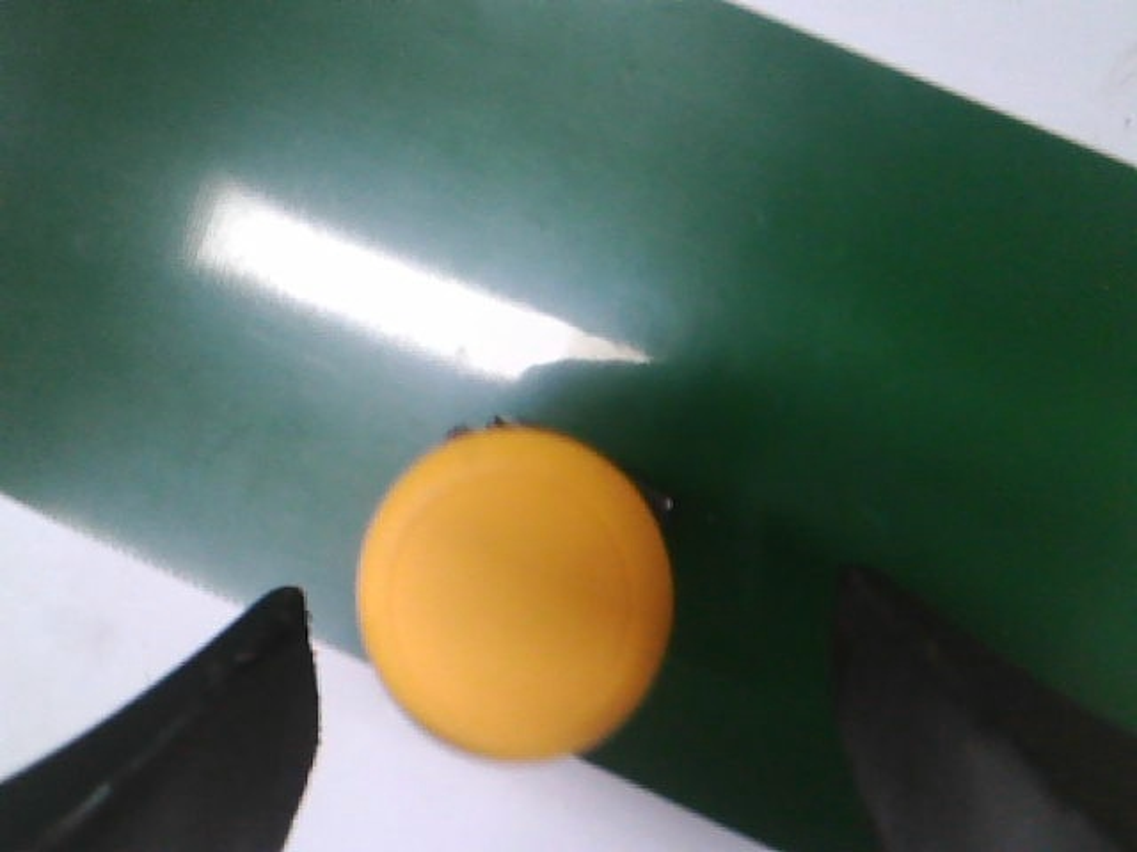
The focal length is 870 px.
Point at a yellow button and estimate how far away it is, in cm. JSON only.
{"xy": [517, 591], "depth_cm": 11.6}
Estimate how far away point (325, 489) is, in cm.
18.1
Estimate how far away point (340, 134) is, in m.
0.181
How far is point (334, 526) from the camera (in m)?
0.181
